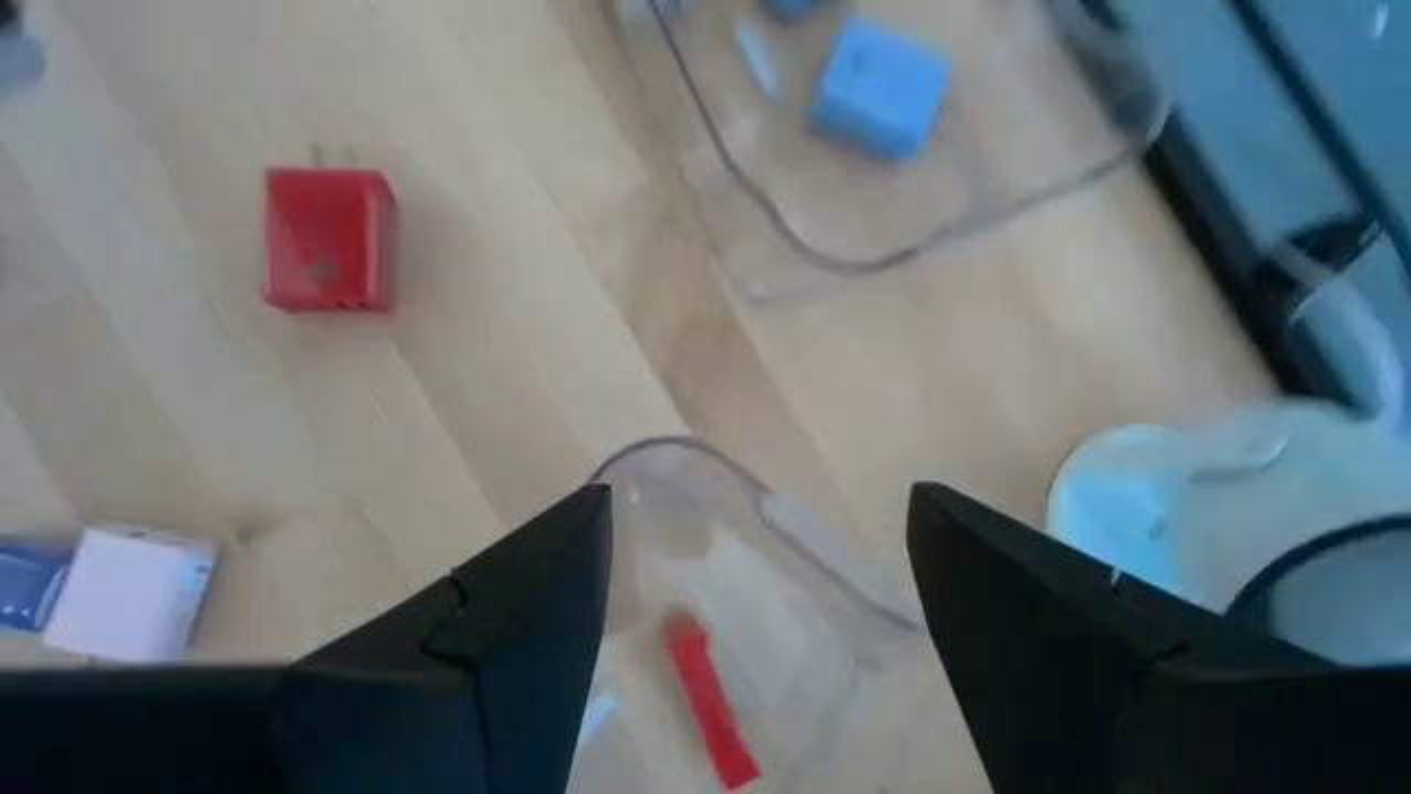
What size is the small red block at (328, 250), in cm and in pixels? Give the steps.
Physical size ~ 5.8 cm
Endpoints: (328, 168), (328, 309)
Size in the image = 309 - 168 = 141 px
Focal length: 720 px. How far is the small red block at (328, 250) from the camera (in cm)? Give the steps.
Distance from the camera = focal length * physical size / size in the image = 720 * 5.8 / 141 = 29.6 cm
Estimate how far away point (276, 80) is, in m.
0.320
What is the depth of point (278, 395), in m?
0.306
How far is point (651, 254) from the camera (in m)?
0.340
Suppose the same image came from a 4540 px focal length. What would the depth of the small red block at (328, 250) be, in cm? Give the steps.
Distance from the camera = focal length * physical size / size in the image = 4540 * 5.8 / 141 = 186.8 cm
